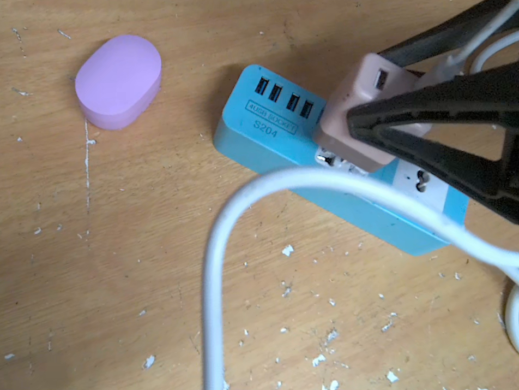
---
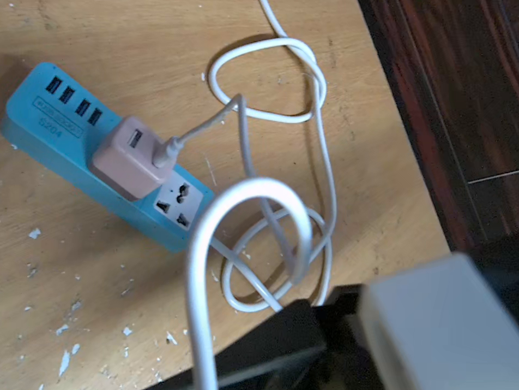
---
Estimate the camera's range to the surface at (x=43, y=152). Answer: 0.221 m
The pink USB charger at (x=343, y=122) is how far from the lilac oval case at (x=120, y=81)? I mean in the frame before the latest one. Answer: 0.130 m
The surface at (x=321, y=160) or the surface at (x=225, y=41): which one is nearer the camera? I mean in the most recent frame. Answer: The surface at (x=225, y=41)
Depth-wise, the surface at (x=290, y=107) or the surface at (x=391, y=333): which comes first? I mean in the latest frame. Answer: The surface at (x=391, y=333)
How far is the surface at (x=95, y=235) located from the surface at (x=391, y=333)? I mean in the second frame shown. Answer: 0.228 m
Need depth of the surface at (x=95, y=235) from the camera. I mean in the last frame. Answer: 0.250 m
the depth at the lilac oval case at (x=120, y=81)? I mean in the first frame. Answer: 0.213 m
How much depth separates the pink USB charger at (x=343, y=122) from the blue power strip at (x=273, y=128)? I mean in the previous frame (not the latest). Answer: 0.032 m
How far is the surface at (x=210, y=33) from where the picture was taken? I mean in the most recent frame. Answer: 0.376 m
